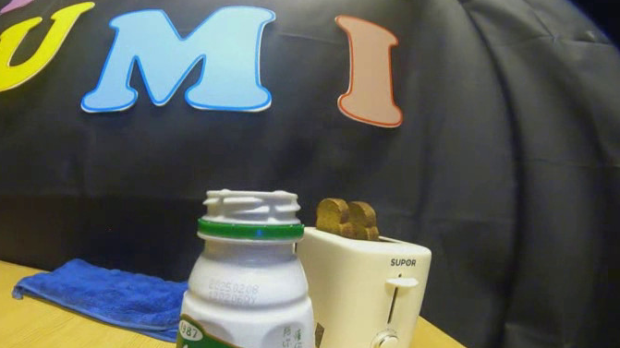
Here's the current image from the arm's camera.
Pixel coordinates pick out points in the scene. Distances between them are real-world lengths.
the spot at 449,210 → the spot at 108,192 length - 66 centimetres.
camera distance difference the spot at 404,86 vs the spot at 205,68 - 13 centimetres.
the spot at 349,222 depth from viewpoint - 39 centimetres.
